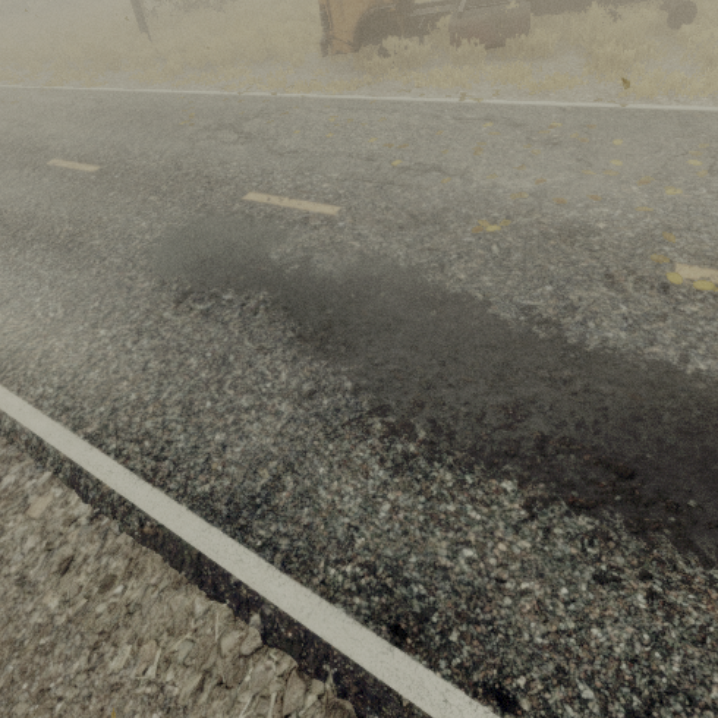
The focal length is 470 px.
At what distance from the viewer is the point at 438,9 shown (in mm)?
9592

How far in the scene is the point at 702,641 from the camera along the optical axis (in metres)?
2.46

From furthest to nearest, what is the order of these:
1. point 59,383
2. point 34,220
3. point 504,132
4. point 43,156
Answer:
point 43,156 → point 34,220 → point 504,132 → point 59,383

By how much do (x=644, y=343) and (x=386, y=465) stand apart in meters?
2.15

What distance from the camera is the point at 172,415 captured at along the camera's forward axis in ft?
13.1

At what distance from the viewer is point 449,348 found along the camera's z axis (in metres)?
3.88

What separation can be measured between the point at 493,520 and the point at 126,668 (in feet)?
7.94

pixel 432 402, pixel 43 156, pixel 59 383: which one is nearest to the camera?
pixel 432 402

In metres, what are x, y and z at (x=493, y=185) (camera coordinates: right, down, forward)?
(1.56, -2.03, 5.35)

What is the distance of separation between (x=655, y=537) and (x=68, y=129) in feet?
39.2

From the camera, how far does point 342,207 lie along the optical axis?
5.57 m

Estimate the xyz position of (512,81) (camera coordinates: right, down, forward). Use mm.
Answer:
(2636, -4797, 7783)

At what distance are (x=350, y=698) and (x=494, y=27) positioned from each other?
34.3 ft

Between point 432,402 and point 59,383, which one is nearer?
point 432,402

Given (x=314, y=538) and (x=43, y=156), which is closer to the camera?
(x=314, y=538)

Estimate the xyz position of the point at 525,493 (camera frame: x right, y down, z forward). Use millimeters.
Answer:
(1047, 836, 3052)

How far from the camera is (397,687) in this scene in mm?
2595

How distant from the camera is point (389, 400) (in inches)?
145

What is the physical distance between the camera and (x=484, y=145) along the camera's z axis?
607 cm

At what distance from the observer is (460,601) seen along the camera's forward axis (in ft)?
9.07

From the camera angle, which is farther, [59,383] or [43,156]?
[43,156]

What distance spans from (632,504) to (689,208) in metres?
3.23

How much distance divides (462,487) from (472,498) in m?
0.10
